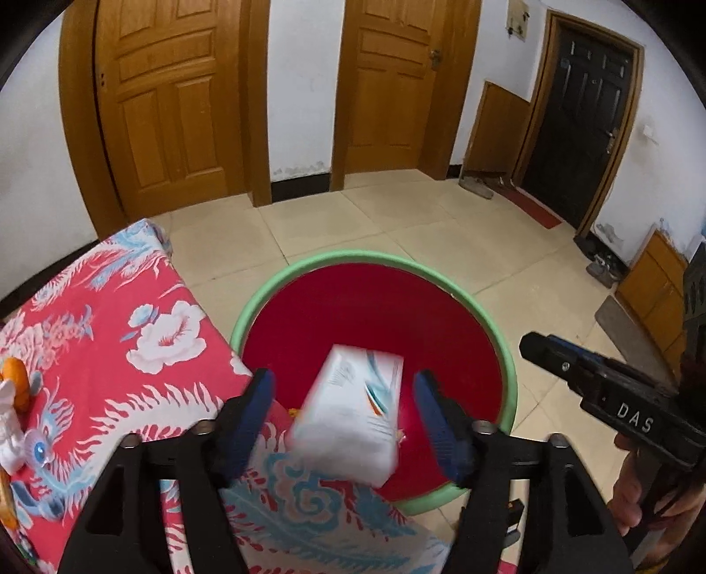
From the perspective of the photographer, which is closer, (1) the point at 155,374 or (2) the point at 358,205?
(1) the point at 155,374

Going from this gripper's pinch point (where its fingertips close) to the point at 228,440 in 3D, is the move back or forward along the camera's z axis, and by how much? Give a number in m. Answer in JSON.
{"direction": "back", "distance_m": 0.062}

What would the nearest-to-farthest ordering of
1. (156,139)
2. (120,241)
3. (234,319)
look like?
1. (120,241)
2. (234,319)
3. (156,139)

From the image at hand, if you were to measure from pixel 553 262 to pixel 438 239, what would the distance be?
0.808 m

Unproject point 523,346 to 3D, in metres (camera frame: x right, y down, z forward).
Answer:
(0.112, 0.028, 0.144)

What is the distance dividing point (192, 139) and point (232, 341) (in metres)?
1.450

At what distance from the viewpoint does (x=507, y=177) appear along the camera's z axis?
2.054m

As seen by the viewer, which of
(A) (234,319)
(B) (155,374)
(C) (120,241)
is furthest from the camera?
(A) (234,319)

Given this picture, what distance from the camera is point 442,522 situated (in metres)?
0.480

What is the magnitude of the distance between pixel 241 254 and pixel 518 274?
4.312 ft

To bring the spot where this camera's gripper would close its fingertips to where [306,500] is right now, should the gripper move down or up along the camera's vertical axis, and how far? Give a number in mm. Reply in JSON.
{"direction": "down", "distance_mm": 69}

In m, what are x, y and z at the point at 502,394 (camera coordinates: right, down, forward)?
(0.127, 0.076, 0.188)

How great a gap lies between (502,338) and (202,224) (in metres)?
1.409

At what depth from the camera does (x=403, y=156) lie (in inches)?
70.94

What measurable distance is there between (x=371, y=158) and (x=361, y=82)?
563 millimetres

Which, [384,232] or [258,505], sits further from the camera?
[384,232]

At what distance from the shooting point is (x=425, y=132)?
1710 millimetres

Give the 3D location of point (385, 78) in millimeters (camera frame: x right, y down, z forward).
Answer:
(241, -1399, 1273)

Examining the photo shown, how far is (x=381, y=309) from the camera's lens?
32.8 cm

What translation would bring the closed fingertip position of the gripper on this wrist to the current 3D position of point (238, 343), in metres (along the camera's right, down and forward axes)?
(-0.090, 0.000, 0.083)

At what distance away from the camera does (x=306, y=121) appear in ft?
3.716

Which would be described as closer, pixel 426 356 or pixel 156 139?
pixel 426 356

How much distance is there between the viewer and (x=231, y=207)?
1.337m

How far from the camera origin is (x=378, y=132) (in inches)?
61.65

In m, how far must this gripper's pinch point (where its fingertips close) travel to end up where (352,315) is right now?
0.204

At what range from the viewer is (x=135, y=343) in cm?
16.5

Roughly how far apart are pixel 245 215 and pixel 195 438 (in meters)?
1.397
